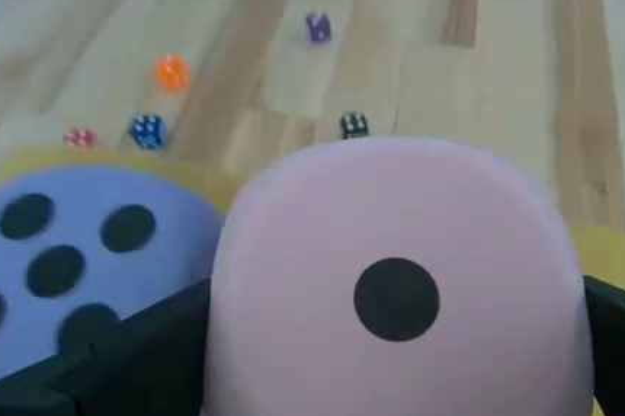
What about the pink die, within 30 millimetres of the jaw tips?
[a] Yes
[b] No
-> a
